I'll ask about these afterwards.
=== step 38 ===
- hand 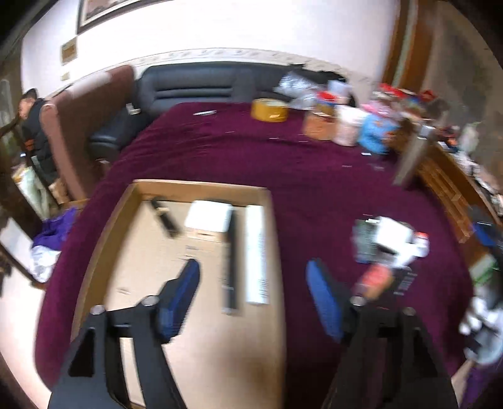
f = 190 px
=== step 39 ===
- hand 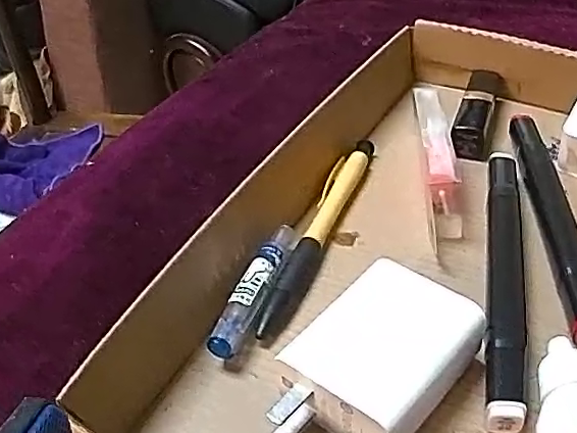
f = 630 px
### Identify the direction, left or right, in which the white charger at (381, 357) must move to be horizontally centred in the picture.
left

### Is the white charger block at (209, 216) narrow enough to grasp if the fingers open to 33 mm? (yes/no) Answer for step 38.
no

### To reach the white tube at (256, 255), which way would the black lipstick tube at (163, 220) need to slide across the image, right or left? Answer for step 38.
right

